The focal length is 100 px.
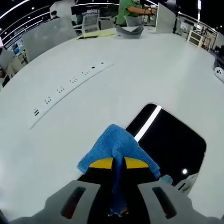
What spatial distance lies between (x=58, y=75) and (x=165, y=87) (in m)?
0.321

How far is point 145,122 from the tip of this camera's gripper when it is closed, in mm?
76

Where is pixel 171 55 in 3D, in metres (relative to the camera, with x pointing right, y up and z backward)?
(0.267, 0.260, -0.336)

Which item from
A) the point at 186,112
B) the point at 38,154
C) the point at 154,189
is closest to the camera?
the point at 154,189

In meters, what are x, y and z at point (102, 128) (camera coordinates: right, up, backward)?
(-0.016, -0.028, -0.168)

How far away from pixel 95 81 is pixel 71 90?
0.213ft

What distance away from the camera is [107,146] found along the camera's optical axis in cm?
11.5

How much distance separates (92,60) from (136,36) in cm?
38.6

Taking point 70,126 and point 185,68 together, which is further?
point 185,68

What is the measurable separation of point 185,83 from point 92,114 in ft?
0.910

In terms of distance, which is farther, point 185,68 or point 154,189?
point 185,68

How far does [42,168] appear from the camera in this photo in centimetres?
12.7

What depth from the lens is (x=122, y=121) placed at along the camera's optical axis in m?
0.172

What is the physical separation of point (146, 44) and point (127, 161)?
54.2 cm

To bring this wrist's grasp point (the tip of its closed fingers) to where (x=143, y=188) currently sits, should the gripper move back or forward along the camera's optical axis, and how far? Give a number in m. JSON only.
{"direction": "back", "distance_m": 0.070}

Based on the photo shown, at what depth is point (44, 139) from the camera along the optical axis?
0.523ft

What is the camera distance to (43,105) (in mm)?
207

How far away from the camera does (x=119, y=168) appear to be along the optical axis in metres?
0.101

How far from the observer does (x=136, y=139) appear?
0.479 feet

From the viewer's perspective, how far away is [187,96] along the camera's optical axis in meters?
0.199

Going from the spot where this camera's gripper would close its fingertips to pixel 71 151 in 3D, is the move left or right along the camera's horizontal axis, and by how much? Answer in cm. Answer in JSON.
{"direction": "left", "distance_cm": 7.1}

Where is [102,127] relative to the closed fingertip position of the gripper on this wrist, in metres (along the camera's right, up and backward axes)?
(-0.019, 0.027, -0.046)

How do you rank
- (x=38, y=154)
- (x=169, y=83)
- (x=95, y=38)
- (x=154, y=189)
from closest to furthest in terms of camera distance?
(x=154, y=189) → (x=38, y=154) → (x=169, y=83) → (x=95, y=38)

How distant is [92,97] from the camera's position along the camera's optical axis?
20.6cm

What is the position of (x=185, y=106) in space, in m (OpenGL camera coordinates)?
(0.173, 0.015, -0.184)

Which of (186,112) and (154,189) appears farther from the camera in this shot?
(186,112)

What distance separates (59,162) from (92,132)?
8.3 centimetres
